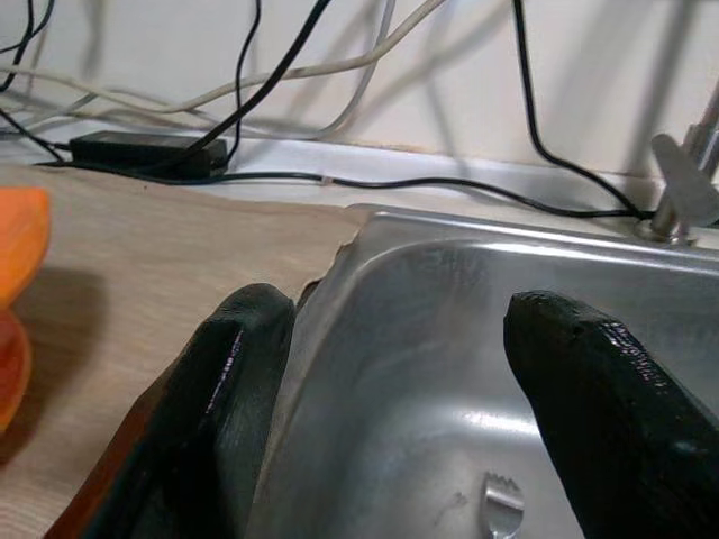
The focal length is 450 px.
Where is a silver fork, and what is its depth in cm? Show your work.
Location: (502, 500)
Edges: (482, 505), (523, 508)
Size in the image = √((523 - 482)² + (508 - 505)²) = 41 px
True size ≈ 3.1 cm
Distance = focal length × true size / size in the image = 450 × 3.1 / 41 = 34.0 cm
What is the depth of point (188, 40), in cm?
42.7
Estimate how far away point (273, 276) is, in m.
0.247
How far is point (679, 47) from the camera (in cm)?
36.3
